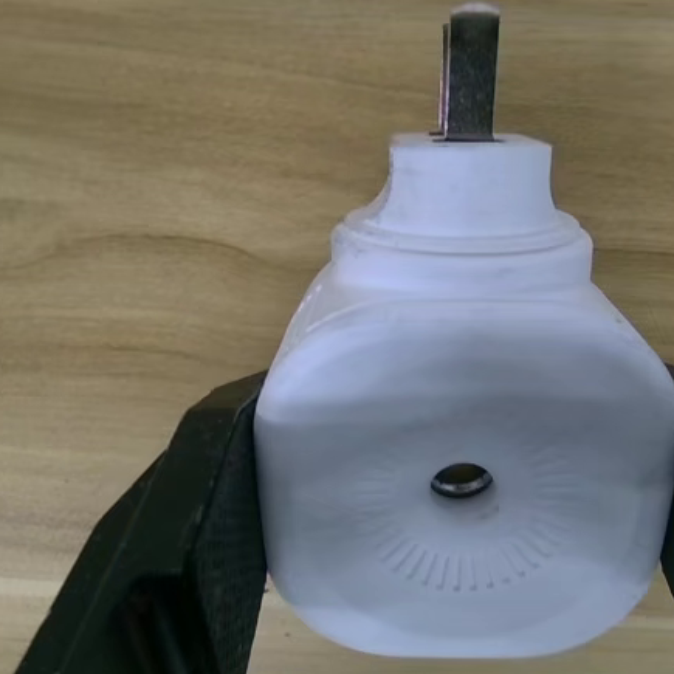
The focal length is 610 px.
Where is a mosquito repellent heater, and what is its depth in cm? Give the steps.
Pixel: (468, 476)
Endpoints: (468, 6), (468, 656)
Apparent size = 656 - 6 = 650 px
True size ≈ 8.6 cm
Distance = focal length · true size / apparent size = 610 · 8.6 / 650 = 8.1 cm
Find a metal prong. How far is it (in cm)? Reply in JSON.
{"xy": [473, 73], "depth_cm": 7.7}
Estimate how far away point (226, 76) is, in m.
0.109
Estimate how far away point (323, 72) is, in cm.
10.8
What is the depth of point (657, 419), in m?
0.075
